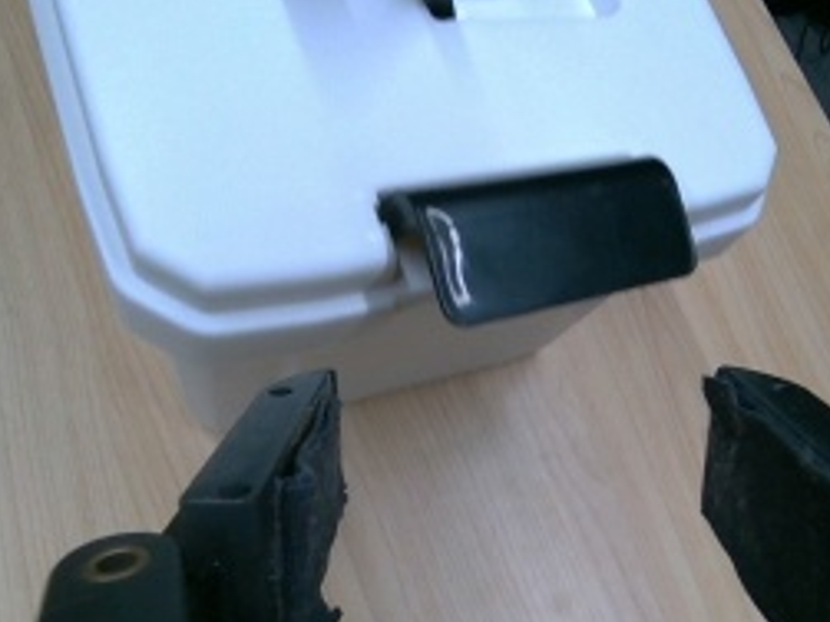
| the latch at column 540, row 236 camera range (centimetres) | 15.7 |
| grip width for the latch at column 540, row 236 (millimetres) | 31 |
